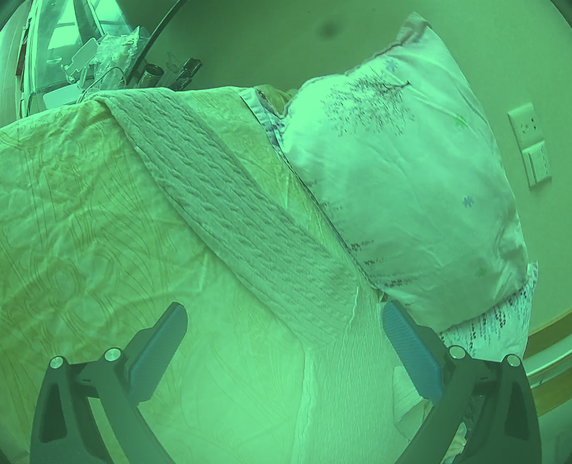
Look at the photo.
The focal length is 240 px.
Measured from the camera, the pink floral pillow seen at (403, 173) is 28.6 cm away.
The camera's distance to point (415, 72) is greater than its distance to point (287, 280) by 3.8 cm.
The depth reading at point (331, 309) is 27.0 cm.
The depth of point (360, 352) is 28.9 cm.
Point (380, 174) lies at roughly 29.6 cm from the camera.
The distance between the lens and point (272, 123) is 33.7 cm.
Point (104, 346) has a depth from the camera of 9.7 cm.
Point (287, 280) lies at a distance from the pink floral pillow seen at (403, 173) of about 21.1 cm.
